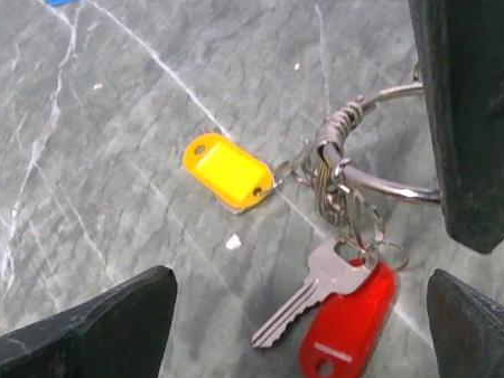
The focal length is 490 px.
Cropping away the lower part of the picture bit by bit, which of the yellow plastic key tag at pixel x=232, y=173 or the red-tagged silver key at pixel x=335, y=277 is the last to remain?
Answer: The yellow plastic key tag
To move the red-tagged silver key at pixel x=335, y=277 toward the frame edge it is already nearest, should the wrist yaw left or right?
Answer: Left
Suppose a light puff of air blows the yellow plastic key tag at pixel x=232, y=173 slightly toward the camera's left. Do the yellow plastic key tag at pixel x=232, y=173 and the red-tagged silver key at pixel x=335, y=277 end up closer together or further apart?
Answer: Further apart
